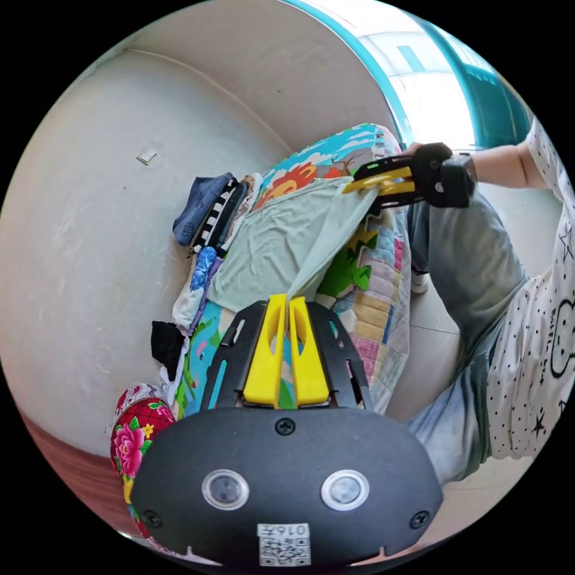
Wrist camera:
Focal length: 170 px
Input: Camera distance of point (377, 359)? Round it. Don't use digits.
Output: thirty-five centimetres
Input: Hey, which is nearer the camera, point (381, 241) or point (424, 327)?
Output: point (381, 241)
Input: Distance from camera: which is greater, point (226, 233) or point (197, 421)?
Output: point (226, 233)
